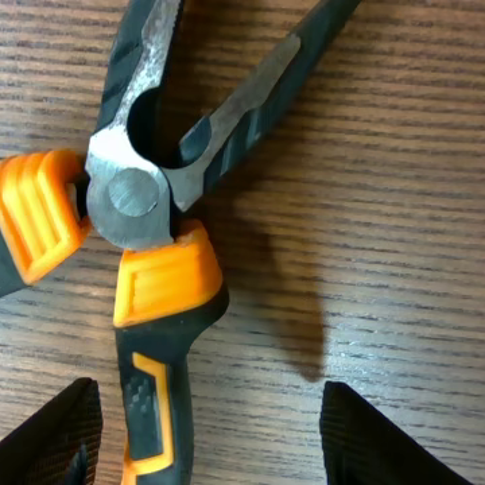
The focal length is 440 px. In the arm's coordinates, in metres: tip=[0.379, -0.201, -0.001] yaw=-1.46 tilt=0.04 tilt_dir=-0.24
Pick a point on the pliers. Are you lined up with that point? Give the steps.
Pliers: pixel (41, 197)
Spot straight below the gripper: (210, 370)
Gap right in the picture ≈ -0.027 m
Gap up in the picture ≈ 0.048 m
Picture right, in the arm's axes = (cos(yaw), sin(yaw)) = (cos(-1.46), sin(-1.46)) = (0.111, -0.994)
Picture up, in the arm's axes = (-sin(yaw), cos(yaw)) = (0.994, 0.111)
Move = gap right * picture right + gap up * picture up = -0.027 * (0.111, -0.994) + 0.048 * (0.994, 0.111) = (0.045, 0.032) m
New position = tip + move = (0.379, -0.201) + (0.045, 0.032) = (0.424, -0.169) m
Length of the move = sqrt(0.045^2 + 0.032^2) = 0.055 m
Lined up (within 0.02 m)? 0.055 >= 0.02, so no
